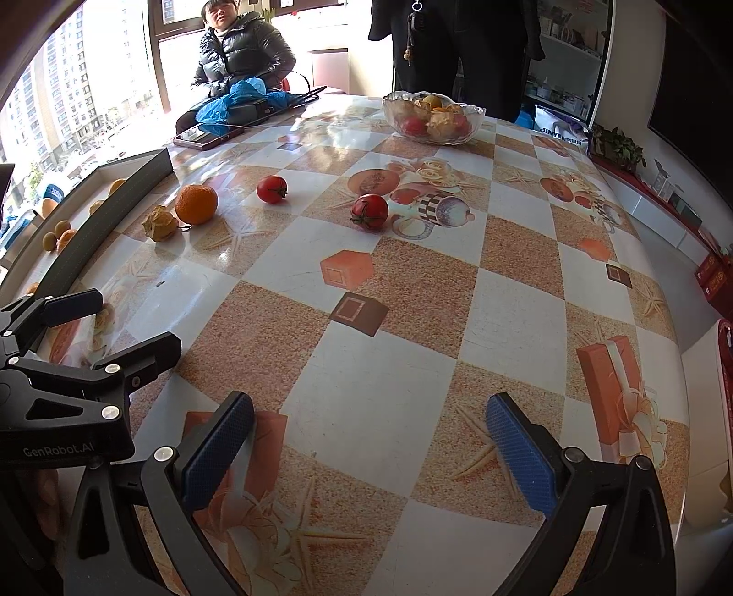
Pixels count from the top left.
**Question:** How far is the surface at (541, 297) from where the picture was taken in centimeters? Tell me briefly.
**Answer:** It's 15.1 cm away.

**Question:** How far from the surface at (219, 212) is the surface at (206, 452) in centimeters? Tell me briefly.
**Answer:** 19.8 cm or so.

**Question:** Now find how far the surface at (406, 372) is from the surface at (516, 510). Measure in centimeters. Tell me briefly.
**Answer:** Roughly 8.1 cm in a straight line.

